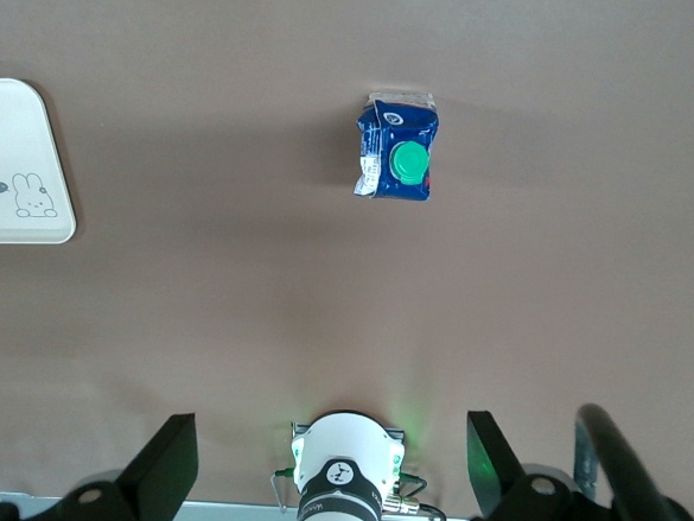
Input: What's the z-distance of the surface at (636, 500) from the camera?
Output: Roughly 9.5 cm
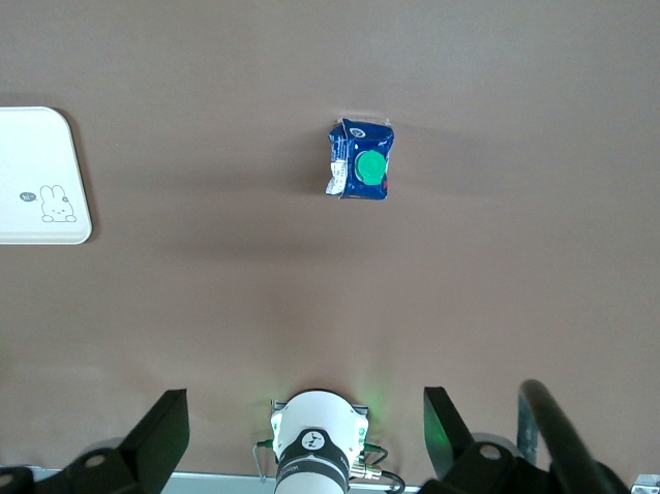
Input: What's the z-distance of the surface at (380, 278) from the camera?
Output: Roughly 67.3 cm
